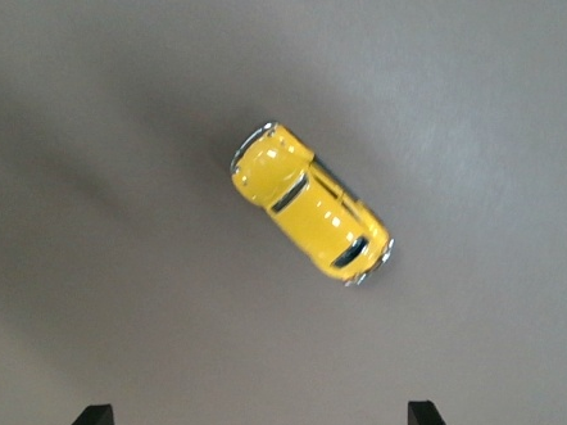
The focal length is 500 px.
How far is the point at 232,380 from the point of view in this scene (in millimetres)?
348

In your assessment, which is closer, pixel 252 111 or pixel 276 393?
pixel 252 111

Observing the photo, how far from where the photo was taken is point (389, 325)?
32.6cm

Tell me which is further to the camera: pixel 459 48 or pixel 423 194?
pixel 423 194

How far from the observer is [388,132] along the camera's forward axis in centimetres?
30.1

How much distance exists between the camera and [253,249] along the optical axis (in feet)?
1.073

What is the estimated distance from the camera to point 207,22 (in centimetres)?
30.0

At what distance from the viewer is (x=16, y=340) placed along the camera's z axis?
1.191 feet

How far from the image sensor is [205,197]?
32.3 cm

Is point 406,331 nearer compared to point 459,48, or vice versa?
point 459,48

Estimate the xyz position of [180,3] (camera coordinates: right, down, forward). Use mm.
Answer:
(-61, -124, 300)

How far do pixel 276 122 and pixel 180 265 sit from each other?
11.5 centimetres

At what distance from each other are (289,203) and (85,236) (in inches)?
5.92

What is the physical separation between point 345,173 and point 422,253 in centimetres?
7.1

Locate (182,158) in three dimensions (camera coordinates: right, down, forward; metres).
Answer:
(-0.064, -0.034, 0.320)

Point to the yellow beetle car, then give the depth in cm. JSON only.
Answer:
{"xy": [312, 204], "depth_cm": 28.0}

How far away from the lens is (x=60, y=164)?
12.99 inches

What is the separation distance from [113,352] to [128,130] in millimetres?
158
